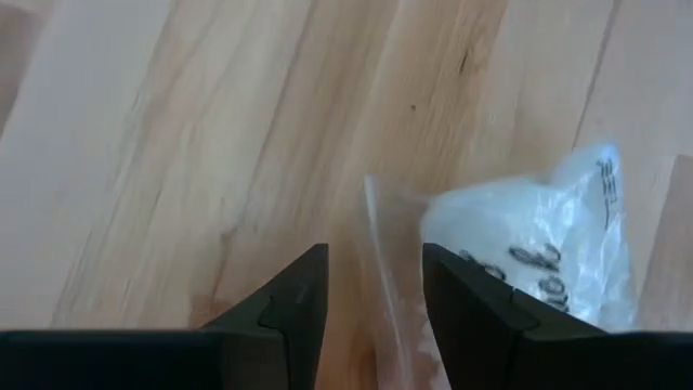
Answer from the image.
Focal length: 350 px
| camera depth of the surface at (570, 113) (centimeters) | 14.5 |
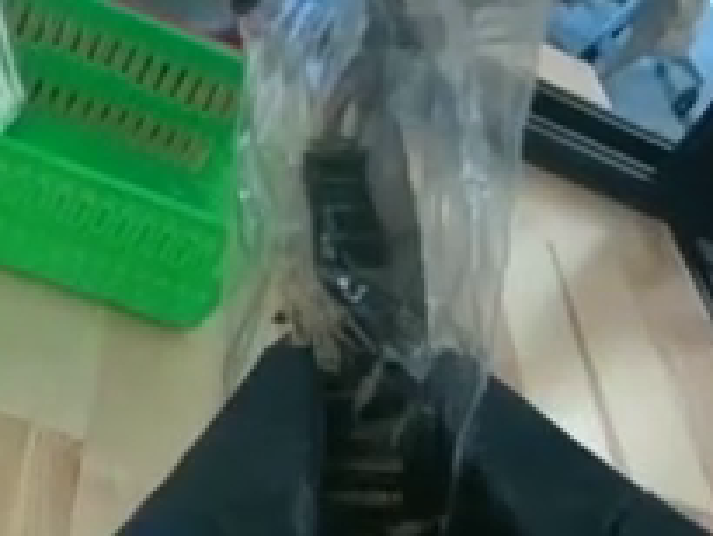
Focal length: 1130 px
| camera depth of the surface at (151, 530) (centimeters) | 6.9 |
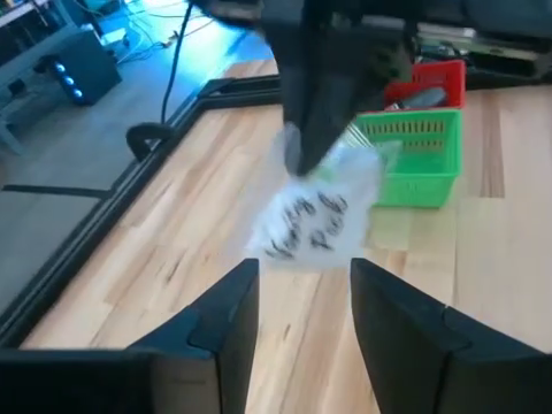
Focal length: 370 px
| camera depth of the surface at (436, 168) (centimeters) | 43.8 |
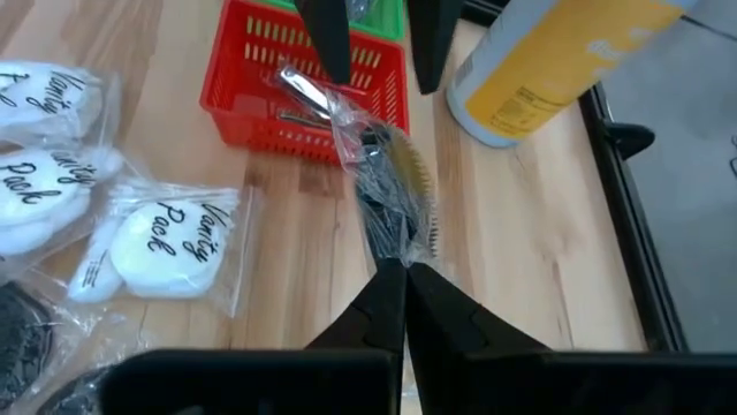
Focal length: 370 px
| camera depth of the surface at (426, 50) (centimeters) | 15.2 |
